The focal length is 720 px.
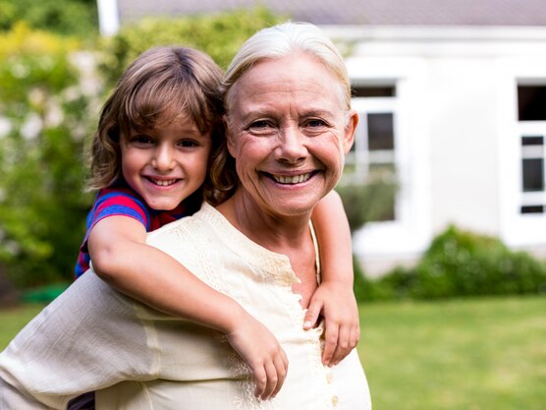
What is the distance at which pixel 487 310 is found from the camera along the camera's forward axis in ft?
32.3

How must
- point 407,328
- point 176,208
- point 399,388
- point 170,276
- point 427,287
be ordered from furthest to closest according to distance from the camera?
point 427,287
point 407,328
point 399,388
point 176,208
point 170,276

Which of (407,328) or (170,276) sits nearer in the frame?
(170,276)

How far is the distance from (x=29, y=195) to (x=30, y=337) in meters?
9.59

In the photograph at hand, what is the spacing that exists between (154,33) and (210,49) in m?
0.78

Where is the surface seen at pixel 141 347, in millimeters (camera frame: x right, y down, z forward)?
(-285, 309, 1576)

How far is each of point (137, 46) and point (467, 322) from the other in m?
5.53

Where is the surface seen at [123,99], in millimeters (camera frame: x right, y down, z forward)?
(-424, -297, 2053)

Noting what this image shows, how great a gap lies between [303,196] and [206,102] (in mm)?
485

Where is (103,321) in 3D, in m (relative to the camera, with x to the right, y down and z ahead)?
(-0.37, 0.25, 1.58)

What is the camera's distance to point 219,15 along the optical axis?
9.80 m

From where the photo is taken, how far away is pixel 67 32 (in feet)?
79.5

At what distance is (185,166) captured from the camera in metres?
2.06

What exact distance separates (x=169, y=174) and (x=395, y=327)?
23.7 ft

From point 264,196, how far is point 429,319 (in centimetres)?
809

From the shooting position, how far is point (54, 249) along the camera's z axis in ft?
35.9

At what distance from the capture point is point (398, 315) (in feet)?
31.6

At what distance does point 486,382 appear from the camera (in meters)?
6.79

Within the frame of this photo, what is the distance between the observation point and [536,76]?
39.2ft

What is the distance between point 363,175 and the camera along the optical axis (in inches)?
412

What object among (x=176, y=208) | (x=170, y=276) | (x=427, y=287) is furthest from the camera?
(x=427, y=287)

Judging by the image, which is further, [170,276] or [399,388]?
[399,388]
